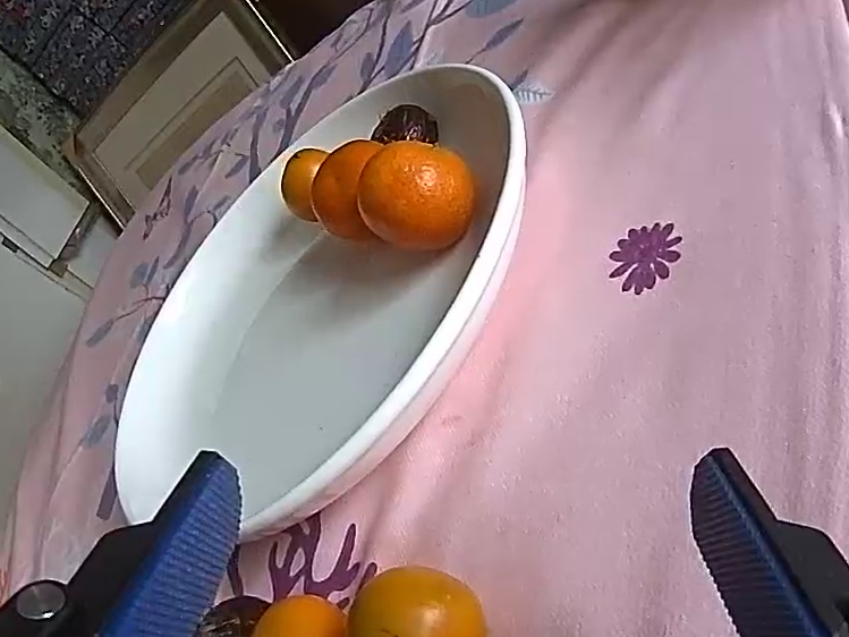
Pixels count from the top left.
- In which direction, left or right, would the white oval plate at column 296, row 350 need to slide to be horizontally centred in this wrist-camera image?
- Right
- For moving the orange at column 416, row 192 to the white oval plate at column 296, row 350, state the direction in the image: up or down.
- Down
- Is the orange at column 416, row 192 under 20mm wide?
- No
